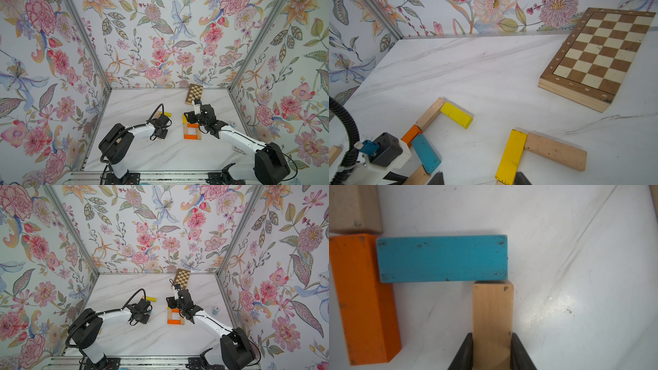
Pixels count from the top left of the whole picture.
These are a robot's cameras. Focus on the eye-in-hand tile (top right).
### For the yellow block at (511, 156), is its width over 0.05 m? Return a boolean.
false

### Along the viewing direction, how far away is the yellow block at (511, 156) (m)?
Around 0.230 m.

